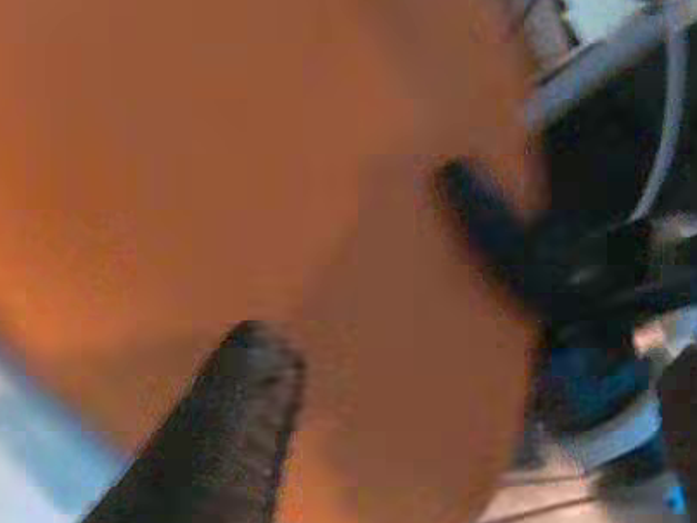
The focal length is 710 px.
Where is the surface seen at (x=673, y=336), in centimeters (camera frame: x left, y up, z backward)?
(-12.8, -3.0, -27.4)

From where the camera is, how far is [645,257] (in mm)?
268

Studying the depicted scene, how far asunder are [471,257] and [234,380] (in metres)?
0.181

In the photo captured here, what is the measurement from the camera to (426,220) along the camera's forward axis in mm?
238

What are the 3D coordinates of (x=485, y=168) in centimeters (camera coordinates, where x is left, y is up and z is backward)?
(-5.0, 3.4, -26.2)

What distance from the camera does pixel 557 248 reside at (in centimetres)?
25.7

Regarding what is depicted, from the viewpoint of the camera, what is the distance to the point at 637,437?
0.282 m

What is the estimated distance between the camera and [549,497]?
379 mm

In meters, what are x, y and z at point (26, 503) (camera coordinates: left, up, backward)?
(0.061, -0.046, -0.132)

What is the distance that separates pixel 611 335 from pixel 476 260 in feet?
0.204

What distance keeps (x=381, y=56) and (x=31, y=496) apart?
17.8 centimetres

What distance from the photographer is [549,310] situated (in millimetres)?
259

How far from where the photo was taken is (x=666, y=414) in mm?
95

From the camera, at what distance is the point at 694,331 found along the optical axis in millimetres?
280

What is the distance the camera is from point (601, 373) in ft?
0.884
